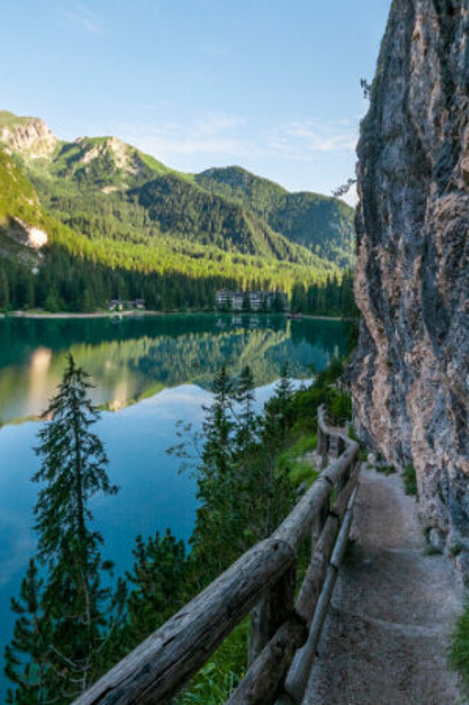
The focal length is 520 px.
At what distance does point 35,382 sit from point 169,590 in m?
46.7

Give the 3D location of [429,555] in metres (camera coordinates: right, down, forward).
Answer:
(3.11, 3.20, 8.08)

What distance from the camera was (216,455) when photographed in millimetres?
20750

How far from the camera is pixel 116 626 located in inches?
510

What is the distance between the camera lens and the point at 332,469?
6.27m

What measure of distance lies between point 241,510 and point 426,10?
10.6m

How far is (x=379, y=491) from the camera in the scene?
1278cm

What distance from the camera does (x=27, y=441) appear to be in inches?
1439

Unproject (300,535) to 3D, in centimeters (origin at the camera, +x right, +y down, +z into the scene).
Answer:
(52, 138, 395)

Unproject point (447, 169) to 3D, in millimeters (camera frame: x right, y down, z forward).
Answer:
(2728, -2332, 6288)

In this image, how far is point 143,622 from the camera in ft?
37.4

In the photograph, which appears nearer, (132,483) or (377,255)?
(377,255)

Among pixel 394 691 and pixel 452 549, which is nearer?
pixel 394 691

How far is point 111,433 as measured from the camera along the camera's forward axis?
37.8 metres

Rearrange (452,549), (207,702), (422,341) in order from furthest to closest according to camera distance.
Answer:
1. (422,341)
2. (452,549)
3. (207,702)

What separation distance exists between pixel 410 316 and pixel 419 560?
5.03 m

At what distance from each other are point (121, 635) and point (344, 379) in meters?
17.1

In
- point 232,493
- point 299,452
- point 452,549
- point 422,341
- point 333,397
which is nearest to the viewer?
point 452,549

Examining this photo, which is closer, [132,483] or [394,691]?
[394,691]

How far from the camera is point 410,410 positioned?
1152 centimetres

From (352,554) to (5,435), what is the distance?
114 feet

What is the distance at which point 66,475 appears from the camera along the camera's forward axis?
17956 millimetres

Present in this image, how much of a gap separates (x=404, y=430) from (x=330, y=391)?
19.5m
